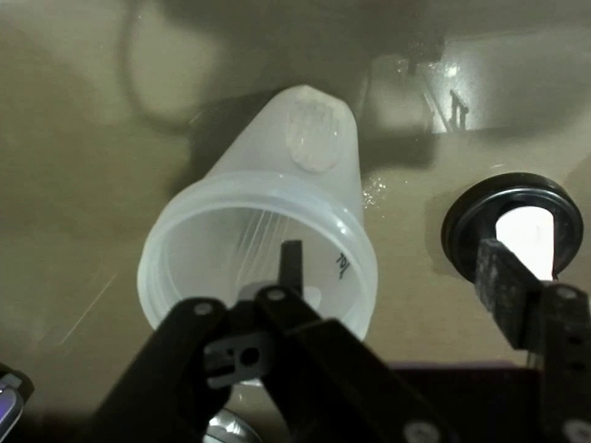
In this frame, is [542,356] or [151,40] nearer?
[542,356]

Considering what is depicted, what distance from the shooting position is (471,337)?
0.399 metres

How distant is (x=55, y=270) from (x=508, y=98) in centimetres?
41.0

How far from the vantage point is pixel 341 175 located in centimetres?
19.5

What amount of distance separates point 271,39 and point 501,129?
0.166 m

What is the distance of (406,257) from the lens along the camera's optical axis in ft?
1.200

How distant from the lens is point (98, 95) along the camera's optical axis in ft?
1.101

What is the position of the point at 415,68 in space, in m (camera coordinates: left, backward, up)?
(-0.078, -0.292, 0.100)

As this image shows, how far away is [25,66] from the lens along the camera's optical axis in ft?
1.090

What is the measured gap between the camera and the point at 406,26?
280 mm

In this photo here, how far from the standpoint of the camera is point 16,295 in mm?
457

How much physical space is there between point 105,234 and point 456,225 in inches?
11.54

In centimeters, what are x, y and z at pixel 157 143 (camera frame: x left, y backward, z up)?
(10.5, -34.8, 6.0)

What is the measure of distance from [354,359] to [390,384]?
1.1cm

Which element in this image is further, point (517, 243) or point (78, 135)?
point (78, 135)

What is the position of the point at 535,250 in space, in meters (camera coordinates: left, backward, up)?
(-0.158, -0.291, -0.019)

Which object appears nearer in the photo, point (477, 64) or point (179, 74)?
point (477, 64)

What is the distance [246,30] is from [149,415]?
10.52 inches

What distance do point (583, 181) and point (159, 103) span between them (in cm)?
30.8

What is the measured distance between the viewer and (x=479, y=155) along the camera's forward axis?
1.031 feet

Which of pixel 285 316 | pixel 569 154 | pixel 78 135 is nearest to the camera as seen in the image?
pixel 285 316

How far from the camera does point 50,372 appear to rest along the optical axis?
0.514 m

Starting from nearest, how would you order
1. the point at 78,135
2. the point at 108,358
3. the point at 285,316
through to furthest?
the point at 285,316 → the point at 78,135 → the point at 108,358
